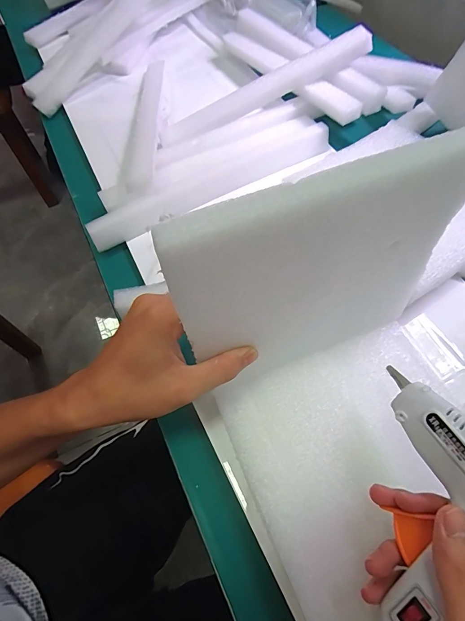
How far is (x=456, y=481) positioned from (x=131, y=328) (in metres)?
0.21

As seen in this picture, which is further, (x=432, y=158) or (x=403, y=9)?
(x=403, y=9)

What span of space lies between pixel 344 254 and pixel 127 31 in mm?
581

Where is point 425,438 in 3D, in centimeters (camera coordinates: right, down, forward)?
(11.6, 7.7, 21.7)

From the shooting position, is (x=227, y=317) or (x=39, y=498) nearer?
(x=227, y=317)

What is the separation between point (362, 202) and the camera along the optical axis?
0.573 feet

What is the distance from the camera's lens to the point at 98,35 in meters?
0.53

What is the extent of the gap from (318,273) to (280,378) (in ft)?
0.37

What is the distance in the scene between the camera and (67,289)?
134.8cm

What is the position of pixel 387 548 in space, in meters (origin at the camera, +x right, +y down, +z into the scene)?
(0.092, 0.141, 0.215)

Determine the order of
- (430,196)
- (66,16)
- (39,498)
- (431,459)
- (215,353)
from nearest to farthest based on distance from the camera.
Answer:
(430,196), (431,459), (215,353), (39,498), (66,16)

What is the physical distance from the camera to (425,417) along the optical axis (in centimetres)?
22.1

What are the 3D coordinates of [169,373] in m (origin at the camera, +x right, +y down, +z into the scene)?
(-0.041, 0.041, 0.234)

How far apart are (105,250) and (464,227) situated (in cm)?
36.6

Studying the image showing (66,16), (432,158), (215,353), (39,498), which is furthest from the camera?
(66,16)

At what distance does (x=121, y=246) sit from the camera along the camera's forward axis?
412 millimetres

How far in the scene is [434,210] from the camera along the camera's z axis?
0.20 m

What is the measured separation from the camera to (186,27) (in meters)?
0.68

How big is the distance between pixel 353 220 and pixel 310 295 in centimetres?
6.6

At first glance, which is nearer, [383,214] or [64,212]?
[383,214]

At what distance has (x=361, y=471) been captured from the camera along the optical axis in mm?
262

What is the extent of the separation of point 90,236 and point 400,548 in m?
0.38

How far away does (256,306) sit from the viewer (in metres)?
0.23
